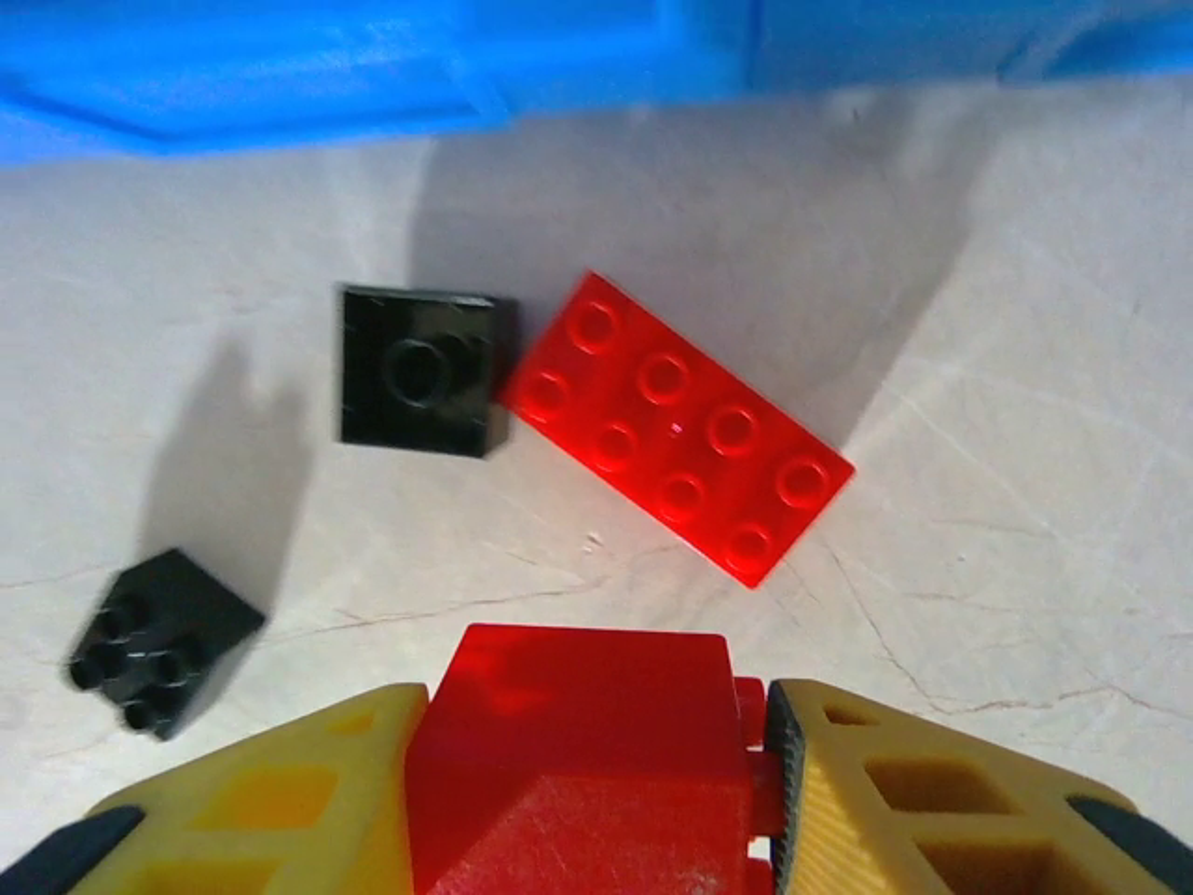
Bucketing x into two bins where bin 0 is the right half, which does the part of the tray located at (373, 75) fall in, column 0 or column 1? Column 1.
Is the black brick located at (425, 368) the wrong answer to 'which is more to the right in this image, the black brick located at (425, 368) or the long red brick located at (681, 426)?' Yes.
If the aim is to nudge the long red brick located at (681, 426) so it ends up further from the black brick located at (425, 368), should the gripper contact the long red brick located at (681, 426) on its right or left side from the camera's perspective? Left.
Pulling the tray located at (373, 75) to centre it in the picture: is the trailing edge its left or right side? Left.
